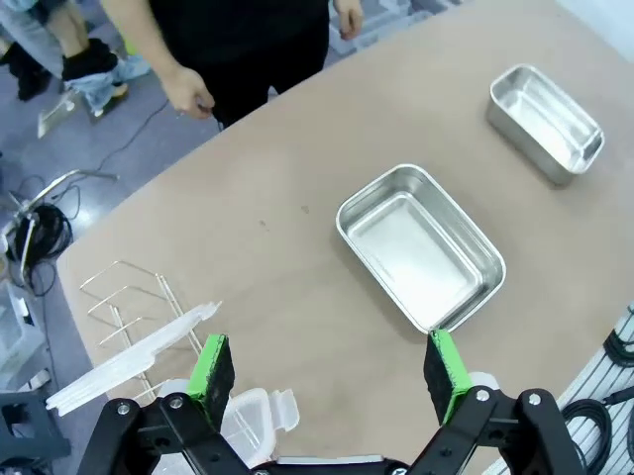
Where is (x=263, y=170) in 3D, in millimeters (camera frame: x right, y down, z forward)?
(-76, -94, 491)

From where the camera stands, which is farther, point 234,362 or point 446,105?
point 446,105

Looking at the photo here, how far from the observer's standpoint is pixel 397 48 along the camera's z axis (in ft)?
1.809

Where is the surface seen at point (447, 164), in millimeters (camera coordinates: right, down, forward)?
(180, -102, 469)

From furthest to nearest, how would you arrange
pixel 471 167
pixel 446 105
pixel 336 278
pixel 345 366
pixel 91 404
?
pixel 91 404, pixel 446 105, pixel 471 167, pixel 336 278, pixel 345 366

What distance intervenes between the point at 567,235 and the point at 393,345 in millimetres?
292

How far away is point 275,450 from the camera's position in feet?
1.209

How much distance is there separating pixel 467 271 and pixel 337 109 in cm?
29.8

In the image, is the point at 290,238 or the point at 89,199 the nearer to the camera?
the point at 290,238

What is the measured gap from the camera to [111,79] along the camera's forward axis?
1680 millimetres

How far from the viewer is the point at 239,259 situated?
45.1 centimetres

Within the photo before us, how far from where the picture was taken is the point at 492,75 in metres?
0.519

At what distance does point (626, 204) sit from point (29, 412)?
2.125m

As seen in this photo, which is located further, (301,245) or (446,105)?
(446,105)

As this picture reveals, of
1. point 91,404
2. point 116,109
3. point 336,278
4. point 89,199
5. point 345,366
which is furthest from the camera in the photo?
point 116,109

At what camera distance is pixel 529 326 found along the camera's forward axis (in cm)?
38.7

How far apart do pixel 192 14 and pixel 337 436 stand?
0.662 m

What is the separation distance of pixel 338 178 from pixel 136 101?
183.3 centimetres

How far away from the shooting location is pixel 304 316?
0.420 metres

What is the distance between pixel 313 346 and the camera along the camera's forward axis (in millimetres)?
407

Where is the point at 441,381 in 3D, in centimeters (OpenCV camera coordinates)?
(4.2, 4.8, 11.0)

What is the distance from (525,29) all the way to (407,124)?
0.402m

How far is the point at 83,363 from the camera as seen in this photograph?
1.306 m
